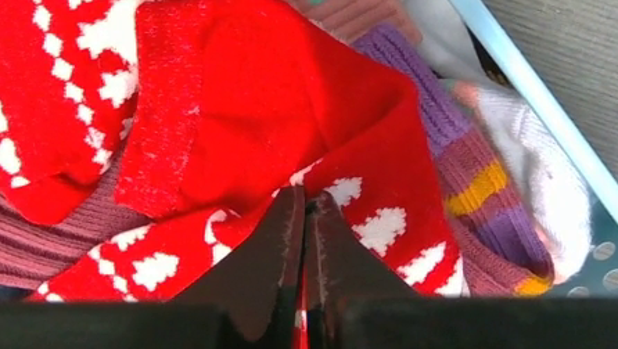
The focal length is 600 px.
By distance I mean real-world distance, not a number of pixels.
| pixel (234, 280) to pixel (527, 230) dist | 12.7cm |
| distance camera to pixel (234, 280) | 8.9cm |
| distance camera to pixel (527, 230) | 18.9cm |
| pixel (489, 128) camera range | 18.2cm |
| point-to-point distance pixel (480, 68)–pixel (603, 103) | 7.3cm |
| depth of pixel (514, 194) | 18.6cm |
